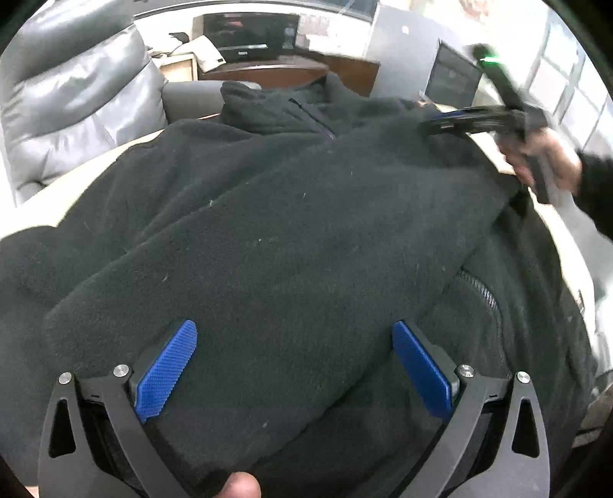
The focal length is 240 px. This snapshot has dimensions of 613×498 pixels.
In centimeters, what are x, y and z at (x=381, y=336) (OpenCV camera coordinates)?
(4.0, 4.0, 10.6)

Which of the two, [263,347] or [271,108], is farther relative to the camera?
[271,108]

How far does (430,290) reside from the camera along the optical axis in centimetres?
12.0

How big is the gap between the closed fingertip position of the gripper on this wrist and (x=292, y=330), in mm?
27

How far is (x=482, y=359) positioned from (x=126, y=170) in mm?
296

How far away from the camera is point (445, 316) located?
116 millimetres

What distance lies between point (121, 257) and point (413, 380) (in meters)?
0.17

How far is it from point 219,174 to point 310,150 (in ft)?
0.24

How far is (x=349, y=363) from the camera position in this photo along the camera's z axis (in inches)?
3.83

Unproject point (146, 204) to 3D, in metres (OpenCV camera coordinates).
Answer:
(-0.112, -0.037, 0.142)

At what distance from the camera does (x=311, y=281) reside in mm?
116

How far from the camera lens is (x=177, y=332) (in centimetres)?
8.7

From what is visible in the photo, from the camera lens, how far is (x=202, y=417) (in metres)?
0.08

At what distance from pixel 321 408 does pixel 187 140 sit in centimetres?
22.5

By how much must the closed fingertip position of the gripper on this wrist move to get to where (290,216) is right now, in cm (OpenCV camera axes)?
(-0.5, -5.8, 0.7)

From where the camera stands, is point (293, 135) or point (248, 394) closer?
point (248, 394)

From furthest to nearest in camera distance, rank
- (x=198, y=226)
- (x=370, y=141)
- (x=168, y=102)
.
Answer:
(x=168, y=102) → (x=370, y=141) → (x=198, y=226)

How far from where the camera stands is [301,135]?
193 mm

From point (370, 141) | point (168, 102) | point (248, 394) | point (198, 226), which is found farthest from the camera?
point (168, 102)

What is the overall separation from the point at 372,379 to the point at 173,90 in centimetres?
86.5

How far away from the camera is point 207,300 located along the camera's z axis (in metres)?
0.11

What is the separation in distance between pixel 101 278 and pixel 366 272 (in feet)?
0.52

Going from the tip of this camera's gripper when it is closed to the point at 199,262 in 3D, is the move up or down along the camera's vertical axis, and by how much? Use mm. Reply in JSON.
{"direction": "up", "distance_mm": 31}

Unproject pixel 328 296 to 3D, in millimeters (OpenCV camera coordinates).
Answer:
(14, 20, 112)

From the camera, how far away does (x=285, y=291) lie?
4.48 inches

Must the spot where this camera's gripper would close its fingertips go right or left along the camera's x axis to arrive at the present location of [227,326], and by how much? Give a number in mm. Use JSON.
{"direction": "left", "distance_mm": 35}
